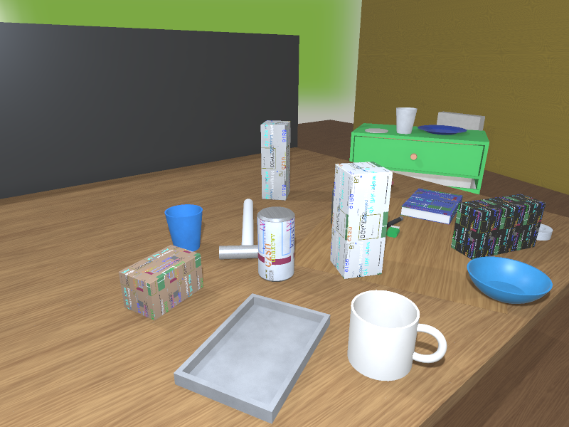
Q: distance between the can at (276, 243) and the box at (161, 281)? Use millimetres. ~196 millimeters.
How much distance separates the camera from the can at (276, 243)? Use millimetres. ~684 millimeters.
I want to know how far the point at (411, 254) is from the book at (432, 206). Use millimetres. ~250 millimeters.
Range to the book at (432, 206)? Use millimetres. ~1015 millimeters.
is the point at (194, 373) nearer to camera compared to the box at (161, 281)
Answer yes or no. Yes.
